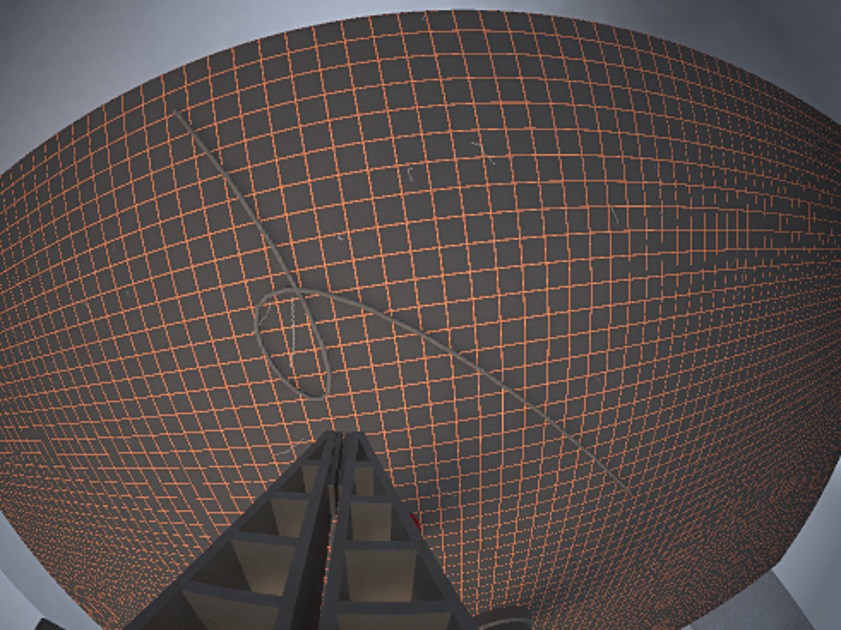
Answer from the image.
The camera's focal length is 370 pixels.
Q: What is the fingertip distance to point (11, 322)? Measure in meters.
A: roughly 0.328 meters
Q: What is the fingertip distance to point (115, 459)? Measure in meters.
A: roughly 0.260 meters
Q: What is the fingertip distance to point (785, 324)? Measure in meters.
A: roughly 0.449 meters
